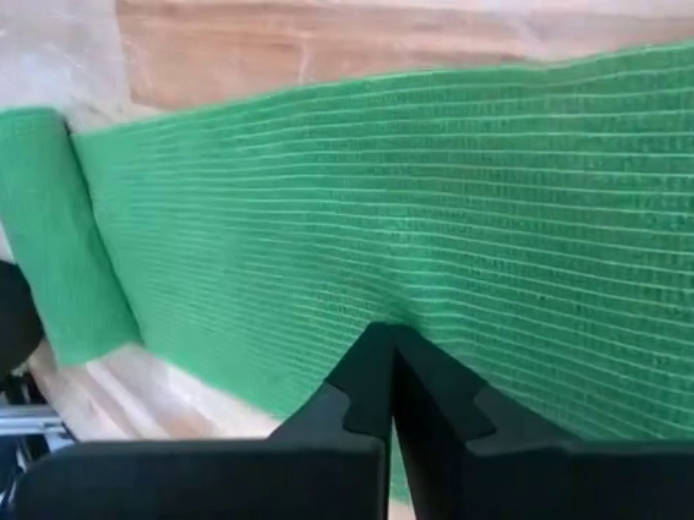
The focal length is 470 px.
am i right that the roll seen at x=44, y=233 is further from camera than the flat strip seen at x=456, y=217
A) No B) Yes
B
Camera distance of the spot at x=437, y=38?
A) 39 millimetres B) 83 millimetres
B
Determine whether the spot at x=434, y=67 is positioned at a distance of less than 180 millimetres from the camera.
A) No B) Yes
B
From the camera, how far is the spot at x=521, y=136?
A) 202 millimetres B) 76 millimetres C) 124 millimetres
B
What's the depth of the spot at x=609, y=334 in this frame?
A) 78 millimetres B) 328 millimetres C) 160 millimetres
A
Taking depth into account, what's the distance between the roll seen at x=44, y=233 and the flat strip seen at x=456, y=217?
A) 179 millimetres B) 57 millimetres C) 315 millimetres D) 101 millimetres
A
camera distance: the spot at x=301, y=371 less than the spot at x=622, y=237?
A) Yes B) No
B
What's the camera's distance to the spot at x=367, y=421?
A) 31 millimetres B) 62 millimetres C) 16 millimetres
B
